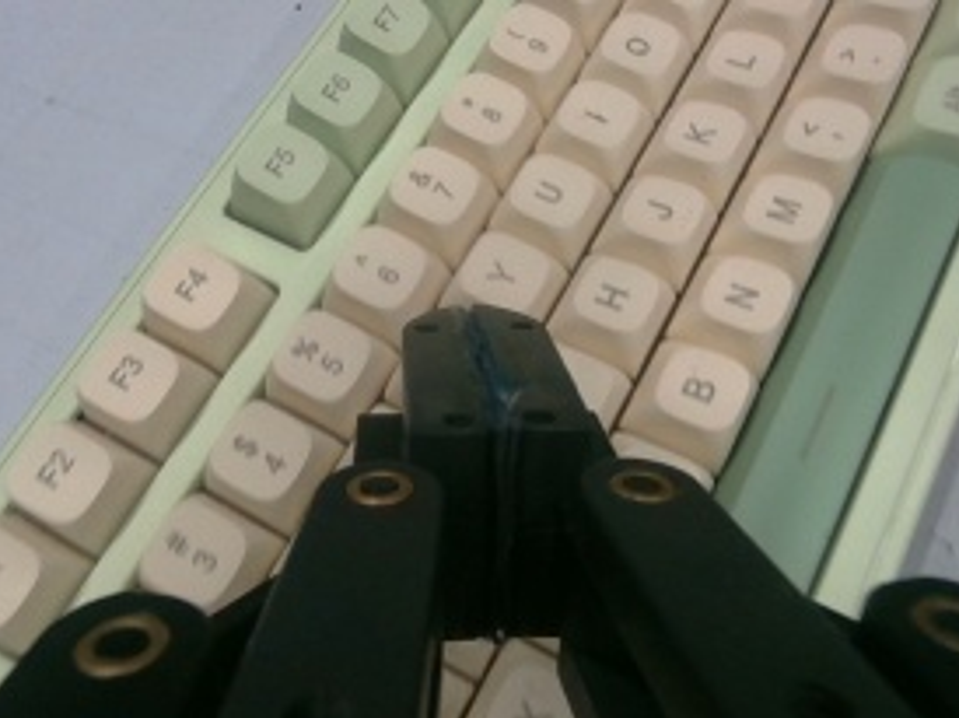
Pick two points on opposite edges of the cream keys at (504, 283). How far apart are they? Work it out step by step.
Physical span ≈ 1.6 cm
Edge pixels: (463, 263), (547, 305)
Apparent span = √((547 − 463)² + (305 − 263)²) = 94 px
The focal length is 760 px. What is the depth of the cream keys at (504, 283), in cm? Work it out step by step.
Distance from the camera = focal length × physical span ÷ apparent span = 760 × 1.6 ÷ 94 = 12.9 cm
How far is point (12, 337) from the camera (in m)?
0.18
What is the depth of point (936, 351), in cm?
12.6
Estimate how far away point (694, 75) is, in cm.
14.5
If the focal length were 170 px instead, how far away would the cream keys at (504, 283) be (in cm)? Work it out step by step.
Distance from the camera = focal length × physical span ÷ apparent span = 170 × 1.6 ÷ 94 = 2.9 cm
